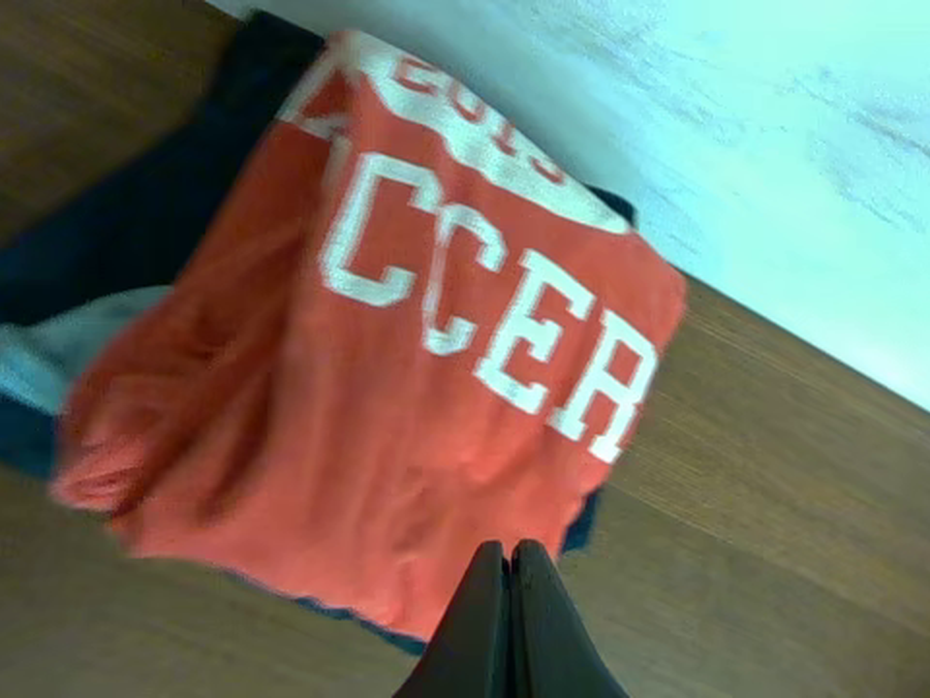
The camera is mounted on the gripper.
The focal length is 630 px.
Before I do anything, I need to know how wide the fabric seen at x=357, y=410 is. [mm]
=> Approximately 180 mm.
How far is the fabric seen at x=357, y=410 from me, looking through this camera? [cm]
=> Approximately 22.2 cm.
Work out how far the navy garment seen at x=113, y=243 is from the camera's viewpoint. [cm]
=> Approximately 26.9 cm.
